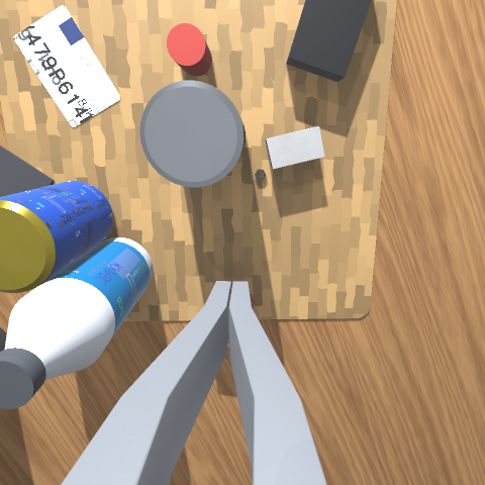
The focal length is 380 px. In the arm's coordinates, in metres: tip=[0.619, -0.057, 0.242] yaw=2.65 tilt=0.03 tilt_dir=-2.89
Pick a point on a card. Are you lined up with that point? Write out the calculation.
Card: at (67, 67)
Spot straight below the gripper: (241, 213)
Gap right in the picture ~ -0.156 m
Gap up in the picture ~ 0.128 m
Picture right, in the arm's axes = (cos(yaw), sin(yaw)) = (cos(2.65), sin(2.65)) = (-0.882, 0.472)
Picture up, in the arm's axes = (-sin(yaw), cos(yaw)) = (-0.472, -0.882)
Move = gap right * picture right + gap up * picture up = -0.156 * (-0.882, 0.472) + 0.128 * (-0.472, -0.882) = (0.077, -0.187) m
Target = tip + move = (0.619, -0.057) + (0.077, -0.187) = (0.696, -0.244) m
Distance to move = sqrt(0.077**2 + (-0.187)**2) = 0.202 m
Lined up (within 0.02 m)? 0.202 >= 0.02, so no
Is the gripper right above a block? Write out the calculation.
Block: at (295, 148)
Spot straight below the gripper: (241, 213)
Gap right in the picture ~ 0.047 m
Gap up in the picture ~ 0.065 m
Picture right, in the arm's axes = (cos(yaw), sin(yaw)) = (cos(2.65), sin(2.65)) = (-0.882, 0.472)
Picture up, in the arm's axes = (-sin(yaw), cos(yaw)) = (-0.472, -0.882)
Move = gap right * picture right + gap up * picture up = 0.047 * (-0.882, 0.472) + 0.065 * (-0.472, -0.882) = (-0.072, -0.035) m
Target = tip + move = (0.619, -0.057) + (-0.072, -0.035) = (0.547, -0.092) m
Distance to move = sqrt((-0.072)**2 + (-0.035)**2) = 0.080 m
Lined up (within 0.02 m)? 0.080 >= 0.02, so no
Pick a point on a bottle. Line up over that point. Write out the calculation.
Bottle: at (66, 321)
Spot straight below the gripper: (241, 213)
Gap right in the picture ~ -0.106 m
Gap up in the picture ~ -0.043 m
Picture right, in the arm's axes = (cos(yaw), sin(yaw)) = (cos(2.65), sin(2.65)) = (-0.882, 0.472)
Picture up, in the arm's axes = (-sin(yaw), cos(yaw)) = (-0.472, -0.882)
Move = gap right * picture right + gap up * picture up = -0.106 * (-0.882, 0.472) + (-0.043) * (-0.472, -0.882) = (0.114, -0.012) m
Target = tip + move = (0.619, -0.057) + (0.114, -0.012) = (0.733, -0.069) m
Distance to move = sqrt(0.114**2 + (-0.012)**2) = 0.115 m
Lined up before moving (within 0.02 m)? 0.115 >= 0.02, so no
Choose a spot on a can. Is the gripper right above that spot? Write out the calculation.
Can: at (192, 133)
Spot straight below the gripper: (241, 213)
Gap right in the picture ~ -0.029 m
Gap up in the picture ~ 0.074 m
Picture right, in the arm's axes = (cos(yaw), sin(yaw)) = (cos(2.65), sin(2.65)) = (-0.882, 0.472)
Picture up, in the arm's axes = (-sin(yaw), cos(yaw)) = (-0.472, -0.882)
Move = gap right * picture right + gap up * picture up = -0.029 * (-0.882, 0.472) + 0.074 * (-0.472, -0.882) = (-0.009, -0.079) m
Target = tip + move = (0.619, -0.057) + (-0.009, -0.079) = (0.610, -0.136) m
Distance to move = sqrt((-0.009)**2 + (-0.079)**2) = 0.080 m
Lined up (within 0.02 m)? 0.080 >= 0.02, so no
